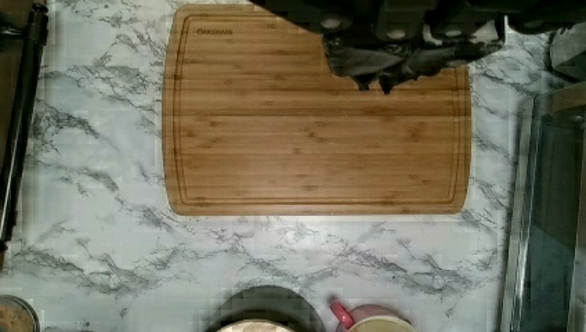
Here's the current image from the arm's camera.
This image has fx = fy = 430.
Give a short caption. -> Gripper above a wooden cutting board
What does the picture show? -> A wooden cutting board lies on a white and grey marbled countertop, with a black gripper reaching in from the top and a red-handled mug partly visible at the bottom.
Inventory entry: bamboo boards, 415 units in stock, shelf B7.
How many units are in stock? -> There are 415 units in stock.
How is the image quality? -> The image is a little soft and grainy, with darker edges, but the main items are clear.
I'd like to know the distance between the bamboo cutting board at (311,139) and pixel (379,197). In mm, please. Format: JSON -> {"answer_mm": 120}
